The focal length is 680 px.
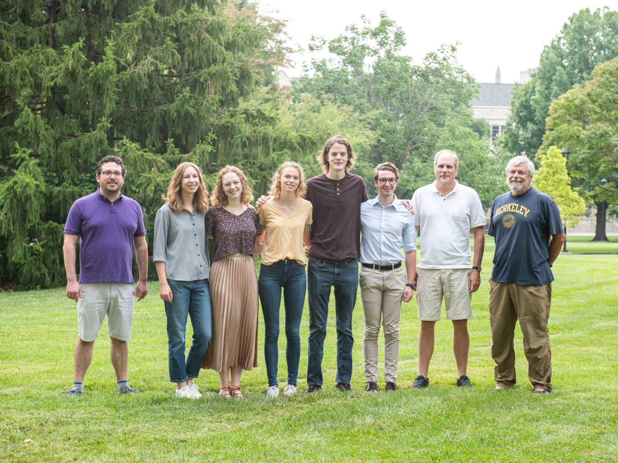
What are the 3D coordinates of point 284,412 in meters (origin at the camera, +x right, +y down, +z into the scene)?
(-0.20, 1.43, 5.41)

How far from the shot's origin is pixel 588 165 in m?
34.5

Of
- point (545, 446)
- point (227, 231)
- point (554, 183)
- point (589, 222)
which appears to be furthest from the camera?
point (589, 222)

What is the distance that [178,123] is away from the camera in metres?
18.3

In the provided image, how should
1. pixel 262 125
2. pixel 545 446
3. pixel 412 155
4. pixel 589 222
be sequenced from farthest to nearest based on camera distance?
pixel 589 222 > pixel 412 155 > pixel 262 125 > pixel 545 446

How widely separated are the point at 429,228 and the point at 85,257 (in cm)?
302

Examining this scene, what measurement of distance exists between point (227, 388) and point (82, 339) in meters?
1.30

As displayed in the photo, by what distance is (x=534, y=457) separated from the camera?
166 inches

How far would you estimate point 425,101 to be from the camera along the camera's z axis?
4386 centimetres

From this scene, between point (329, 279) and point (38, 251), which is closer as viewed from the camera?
point (329, 279)

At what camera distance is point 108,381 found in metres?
6.63

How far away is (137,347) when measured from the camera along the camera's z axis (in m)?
8.83

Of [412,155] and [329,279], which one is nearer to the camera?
[329,279]

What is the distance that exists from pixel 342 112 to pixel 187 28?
20.2 m

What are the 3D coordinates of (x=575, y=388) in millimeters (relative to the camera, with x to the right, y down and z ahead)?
(2403, 1416, 6122)

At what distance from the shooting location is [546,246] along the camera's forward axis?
19.4ft

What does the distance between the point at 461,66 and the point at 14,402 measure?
1600 inches

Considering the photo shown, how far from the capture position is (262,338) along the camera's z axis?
32.0 feet

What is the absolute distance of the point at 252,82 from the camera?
1993 cm

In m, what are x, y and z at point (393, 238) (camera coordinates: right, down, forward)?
(0.75, 0.06, 6.06)

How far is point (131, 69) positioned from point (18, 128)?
120 inches

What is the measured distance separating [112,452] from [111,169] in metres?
2.42

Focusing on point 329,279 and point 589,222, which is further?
point 589,222
